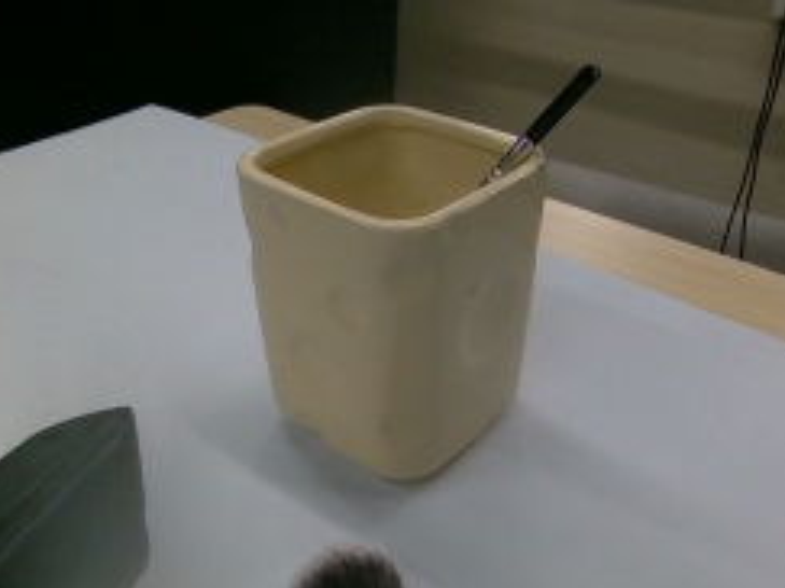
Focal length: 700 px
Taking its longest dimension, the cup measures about 0.137 m.
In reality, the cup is 0.097 m wide.
